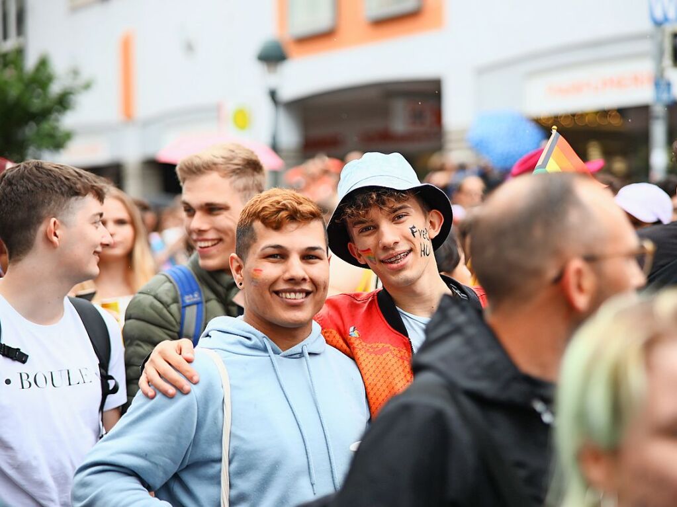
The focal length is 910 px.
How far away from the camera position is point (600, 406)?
1.47m

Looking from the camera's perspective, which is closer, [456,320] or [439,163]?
[456,320]

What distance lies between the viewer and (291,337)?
10.00ft

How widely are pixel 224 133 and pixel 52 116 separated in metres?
3.71

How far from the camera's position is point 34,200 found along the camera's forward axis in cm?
350

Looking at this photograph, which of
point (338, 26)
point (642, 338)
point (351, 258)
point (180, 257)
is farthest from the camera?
point (338, 26)

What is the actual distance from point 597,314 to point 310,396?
4.24 ft

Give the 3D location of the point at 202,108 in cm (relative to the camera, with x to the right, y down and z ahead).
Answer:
(-319, -340, 2117)

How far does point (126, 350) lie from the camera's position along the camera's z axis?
3.86 meters

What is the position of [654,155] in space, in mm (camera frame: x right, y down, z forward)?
(3318, -1029, 9516)

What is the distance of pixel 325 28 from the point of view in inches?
706

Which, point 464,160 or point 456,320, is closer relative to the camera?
point 456,320

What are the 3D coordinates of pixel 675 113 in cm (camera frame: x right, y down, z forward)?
(521, -217, 1399)

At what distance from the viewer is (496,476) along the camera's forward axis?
5.60 feet

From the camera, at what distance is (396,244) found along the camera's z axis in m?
3.37

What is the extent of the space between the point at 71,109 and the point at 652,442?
1812 centimetres

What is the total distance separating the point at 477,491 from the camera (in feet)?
5.59

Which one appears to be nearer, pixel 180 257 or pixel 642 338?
pixel 642 338

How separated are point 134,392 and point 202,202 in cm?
98

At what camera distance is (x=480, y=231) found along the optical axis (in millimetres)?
1982

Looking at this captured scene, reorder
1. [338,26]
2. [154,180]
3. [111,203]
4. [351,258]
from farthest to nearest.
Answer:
[154,180] → [338,26] → [111,203] → [351,258]

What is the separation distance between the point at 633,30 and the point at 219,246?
10174mm

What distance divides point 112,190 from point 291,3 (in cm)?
1393
